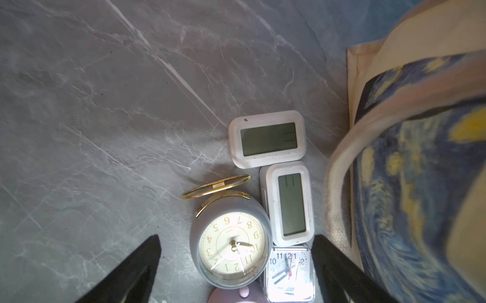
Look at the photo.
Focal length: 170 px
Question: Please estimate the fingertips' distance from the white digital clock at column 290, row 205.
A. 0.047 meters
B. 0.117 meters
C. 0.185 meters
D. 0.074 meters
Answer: B. 0.117 meters

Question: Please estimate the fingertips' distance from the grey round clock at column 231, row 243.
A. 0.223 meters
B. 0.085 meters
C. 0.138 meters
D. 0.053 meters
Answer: B. 0.085 meters

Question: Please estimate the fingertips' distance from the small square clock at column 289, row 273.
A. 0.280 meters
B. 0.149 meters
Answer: B. 0.149 meters

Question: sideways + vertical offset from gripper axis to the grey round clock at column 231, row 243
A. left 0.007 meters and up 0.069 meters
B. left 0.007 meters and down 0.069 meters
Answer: B. left 0.007 meters and down 0.069 meters

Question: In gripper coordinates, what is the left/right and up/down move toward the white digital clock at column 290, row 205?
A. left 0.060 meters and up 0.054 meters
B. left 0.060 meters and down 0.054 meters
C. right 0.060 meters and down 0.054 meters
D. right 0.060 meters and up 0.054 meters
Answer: C. right 0.060 meters and down 0.054 meters

